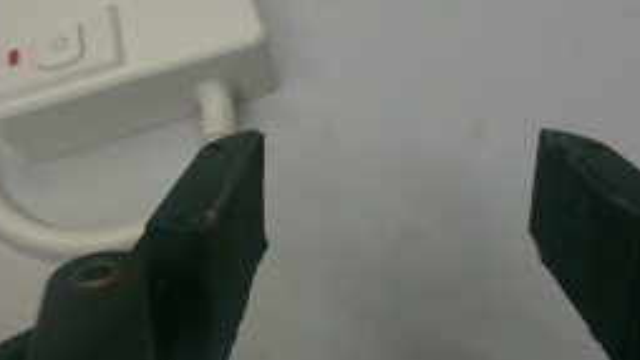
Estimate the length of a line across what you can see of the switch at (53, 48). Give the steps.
Actual span ≈ 1.5 cm
Opposite edges: (36, 54), (82, 38)
Span in pixels = √((82 − 36)² + (54 − 38)²) = 49 px
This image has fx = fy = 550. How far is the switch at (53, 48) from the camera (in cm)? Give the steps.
Depth = focal length × actual span ÷ span in pixels = 550 × 1.5 ÷ 49 = 16.8 cm
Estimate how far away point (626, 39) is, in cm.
20.1
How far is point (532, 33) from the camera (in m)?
0.205
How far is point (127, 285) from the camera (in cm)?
6.4
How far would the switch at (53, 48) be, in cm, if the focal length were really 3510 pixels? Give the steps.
Depth = focal length × actual span ÷ span in pixels = 3510 × 1.5 ÷ 49 = 107.4 cm
